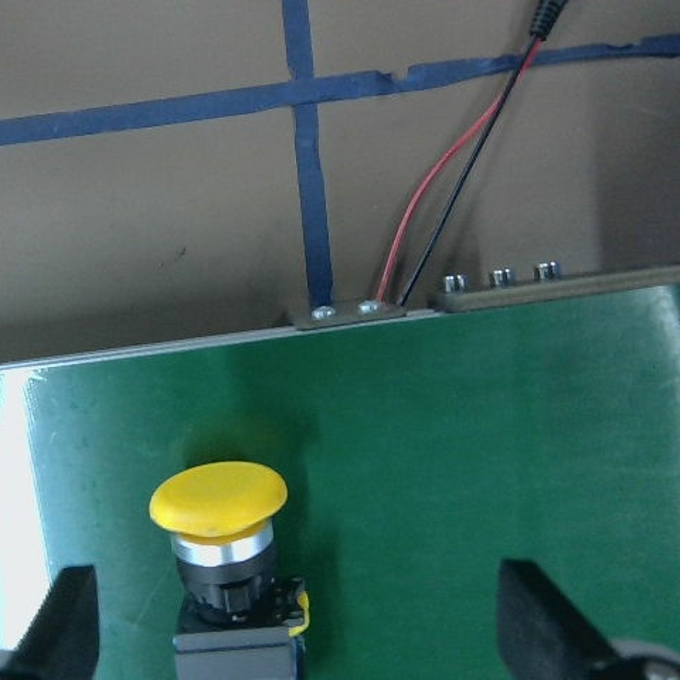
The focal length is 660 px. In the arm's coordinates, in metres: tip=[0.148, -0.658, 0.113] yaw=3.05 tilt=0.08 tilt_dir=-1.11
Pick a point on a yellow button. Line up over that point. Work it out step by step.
Yellow button: pixel (218, 499)
Where the gripper would land: (289, 513)
Gap right in the image ≈ -0.020 m
Gap up in the image ≈ 0.010 m
Image right, in the arm's axes = (cos(yaw), sin(yaw)) = (cos(3.05), sin(3.05)) = (-0.996, 0.091)
Image up, in the arm's axes = (-sin(yaw), cos(yaw)) = (-0.091, -0.996)
Move = gap right · image right + gap up · image up = -0.020 · (-0.996, 0.091) + 0.010 · (-0.091, -0.996) = (0.019, -0.012) m
Goal = tip + move = (0.148, -0.658) + (0.019, -0.012) = (0.167, -0.670) m
Length of the move = √(0.019² + (-0.012)²) = 0.022 m
Lined up before moving (within 0.02 m)? 0.022 ≥ 0.02, so no
